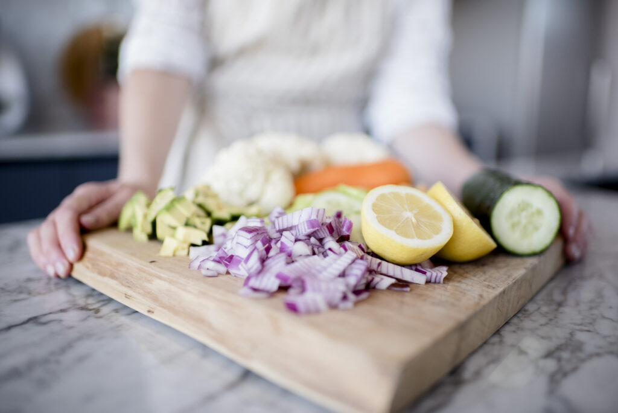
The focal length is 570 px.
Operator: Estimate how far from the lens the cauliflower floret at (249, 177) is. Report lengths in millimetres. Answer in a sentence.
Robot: The camera is 492 millimetres from the cauliflower floret at (249, 177).
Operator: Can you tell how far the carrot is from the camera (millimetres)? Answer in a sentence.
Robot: The depth is 547 millimetres.
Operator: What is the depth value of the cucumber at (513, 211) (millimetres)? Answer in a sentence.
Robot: I'd say 413 millimetres.
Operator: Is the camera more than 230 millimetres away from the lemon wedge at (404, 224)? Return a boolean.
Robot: True
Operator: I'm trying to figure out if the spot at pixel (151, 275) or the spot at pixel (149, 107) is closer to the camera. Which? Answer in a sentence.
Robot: I'd say the spot at pixel (151, 275).
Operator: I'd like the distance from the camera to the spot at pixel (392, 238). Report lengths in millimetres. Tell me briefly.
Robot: About 356 millimetres.
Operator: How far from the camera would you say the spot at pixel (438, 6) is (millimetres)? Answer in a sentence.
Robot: That's 738 millimetres.
